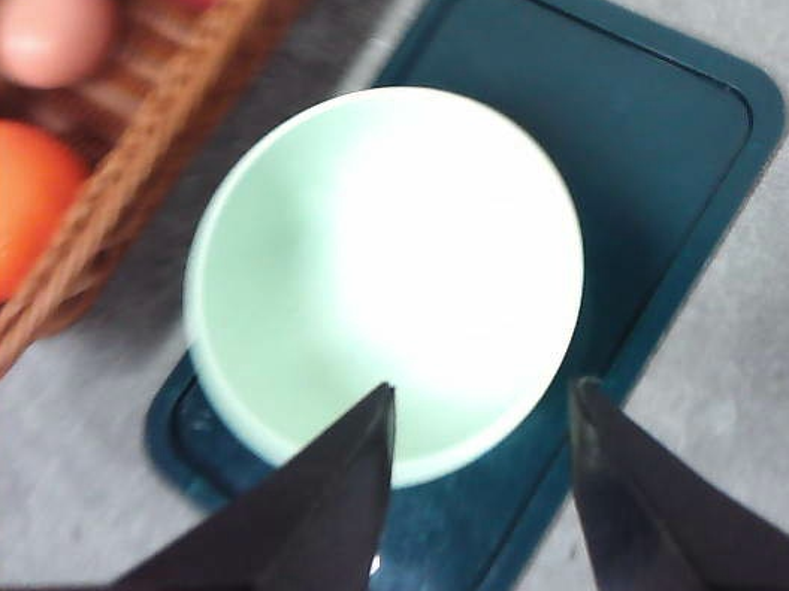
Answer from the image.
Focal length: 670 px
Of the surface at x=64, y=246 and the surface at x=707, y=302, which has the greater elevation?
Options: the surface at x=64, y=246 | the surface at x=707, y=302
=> the surface at x=64, y=246
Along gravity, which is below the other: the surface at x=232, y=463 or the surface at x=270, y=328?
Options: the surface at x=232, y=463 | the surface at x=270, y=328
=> the surface at x=232, y=463
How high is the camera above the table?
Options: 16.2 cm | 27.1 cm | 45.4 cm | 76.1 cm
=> 27.1 cm
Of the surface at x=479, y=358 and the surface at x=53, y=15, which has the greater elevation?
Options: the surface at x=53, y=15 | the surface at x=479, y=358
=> the surface at x=53, y=15
